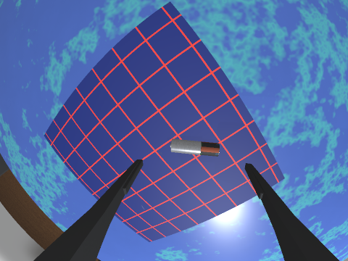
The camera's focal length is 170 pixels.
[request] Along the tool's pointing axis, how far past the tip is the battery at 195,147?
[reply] 4.9 centimetres
